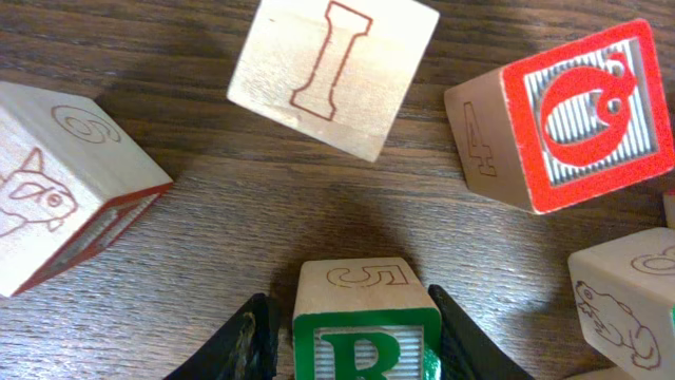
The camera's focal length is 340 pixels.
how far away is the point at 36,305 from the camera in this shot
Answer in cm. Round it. 10 cm
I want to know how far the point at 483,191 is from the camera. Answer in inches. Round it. 4 in
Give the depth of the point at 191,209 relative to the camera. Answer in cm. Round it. 10 cm
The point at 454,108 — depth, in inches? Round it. 4 in
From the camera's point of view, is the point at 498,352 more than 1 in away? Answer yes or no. Yes
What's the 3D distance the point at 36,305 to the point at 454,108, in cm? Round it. 13 cm
